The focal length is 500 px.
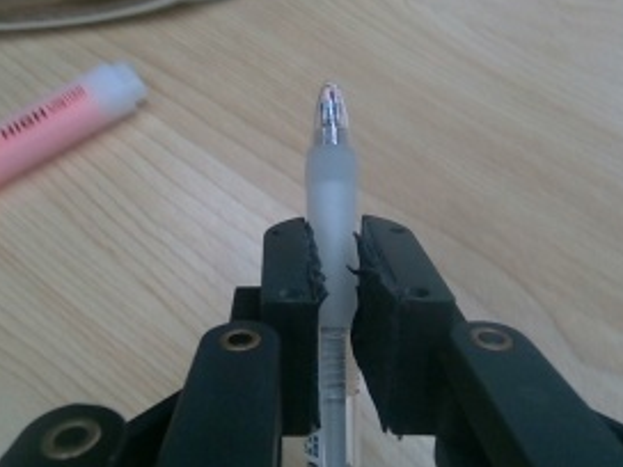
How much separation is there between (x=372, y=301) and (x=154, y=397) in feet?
0.314

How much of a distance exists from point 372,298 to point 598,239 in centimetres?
11.9

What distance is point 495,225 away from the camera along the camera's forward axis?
0.172 m

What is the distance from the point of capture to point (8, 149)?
0.187m

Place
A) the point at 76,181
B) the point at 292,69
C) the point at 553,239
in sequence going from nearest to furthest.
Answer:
the point at 553,239 → the point at 76,181 → the point at 292,69

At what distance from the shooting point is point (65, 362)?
0.156 meters

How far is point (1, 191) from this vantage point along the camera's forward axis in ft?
0.631

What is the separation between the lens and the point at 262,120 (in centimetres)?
20.3

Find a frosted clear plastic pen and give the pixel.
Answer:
(330, 186)

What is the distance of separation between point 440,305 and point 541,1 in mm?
212

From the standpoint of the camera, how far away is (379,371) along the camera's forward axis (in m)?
0.079

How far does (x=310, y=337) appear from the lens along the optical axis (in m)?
0.074

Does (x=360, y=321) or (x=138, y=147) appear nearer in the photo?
(x=360, y=321)

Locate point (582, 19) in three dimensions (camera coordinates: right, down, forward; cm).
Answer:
(11.8, -9.4, 22.1)

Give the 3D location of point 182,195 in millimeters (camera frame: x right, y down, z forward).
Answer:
(-49, -14, 186)

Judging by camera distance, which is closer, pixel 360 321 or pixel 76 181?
pixel 360 321

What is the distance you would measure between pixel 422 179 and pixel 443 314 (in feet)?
0.382

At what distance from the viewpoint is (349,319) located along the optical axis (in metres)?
0.091
